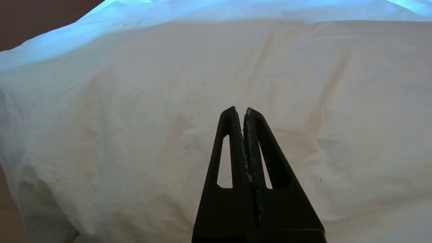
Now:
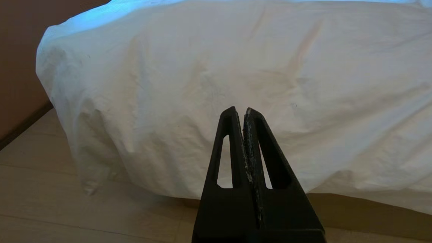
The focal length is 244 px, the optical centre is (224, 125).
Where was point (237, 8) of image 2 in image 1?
[236, 33]
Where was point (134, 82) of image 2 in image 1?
[93, 140]
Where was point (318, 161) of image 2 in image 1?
out of view
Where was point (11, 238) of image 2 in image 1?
out of view
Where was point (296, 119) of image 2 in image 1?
[319, 200]
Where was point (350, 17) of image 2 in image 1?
[386, 46]
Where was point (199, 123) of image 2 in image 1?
[183, 202]
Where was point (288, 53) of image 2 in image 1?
[307, 101]
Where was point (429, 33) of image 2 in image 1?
out of view
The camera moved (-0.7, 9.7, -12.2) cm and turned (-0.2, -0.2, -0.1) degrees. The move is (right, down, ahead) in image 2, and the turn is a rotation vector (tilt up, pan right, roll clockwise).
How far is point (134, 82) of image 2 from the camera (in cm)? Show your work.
Match in image 1: (93, 140)
Lens distortion: small
Corrected for the turn = (93, 140) rotated by (0.2, 0.2, 0.1) degrees = (94, 139)
Shift in y = 139 − 82 = 57 px
Pixels from centre = 139 − 125 = 14 px
Depth = (focal length × move down − pixels from centre × move ahead) ÷ shift = (244 × 9.7 − 14 × (-12.2)) ÷ 57 = (2366.8 − (-170.8)) ÷ 57 = 2537.6 ÷ 57 = 44.5 cm
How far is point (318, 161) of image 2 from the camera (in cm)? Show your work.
Match in image 1: out of view, so can't triangulate
Depth by eye ≈ 39.7 cm
